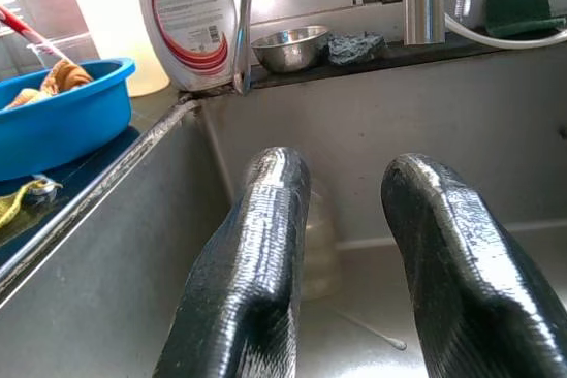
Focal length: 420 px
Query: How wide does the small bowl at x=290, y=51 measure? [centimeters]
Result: 7.4
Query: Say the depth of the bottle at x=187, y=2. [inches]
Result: 15.9
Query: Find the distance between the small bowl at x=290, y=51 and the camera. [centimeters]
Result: 42.0
